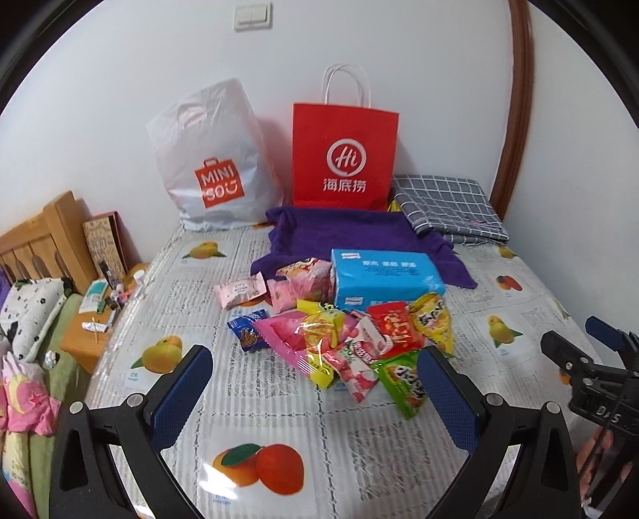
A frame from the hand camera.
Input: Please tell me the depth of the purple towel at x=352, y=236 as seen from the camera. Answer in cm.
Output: Somewhere near 49.6 centimeters.
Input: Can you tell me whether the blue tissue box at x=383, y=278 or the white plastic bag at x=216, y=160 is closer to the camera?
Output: It's the blue tissue box.
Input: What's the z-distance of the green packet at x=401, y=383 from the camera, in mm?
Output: The green packet at x=401, y=383 sits about 216 millimeters away.
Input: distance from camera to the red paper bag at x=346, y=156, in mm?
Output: I'd say 467 millimeters.
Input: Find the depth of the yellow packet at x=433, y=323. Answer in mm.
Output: Estimated at 276 millimeters.
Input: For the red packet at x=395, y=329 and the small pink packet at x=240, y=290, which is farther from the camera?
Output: I think the small pink packet.
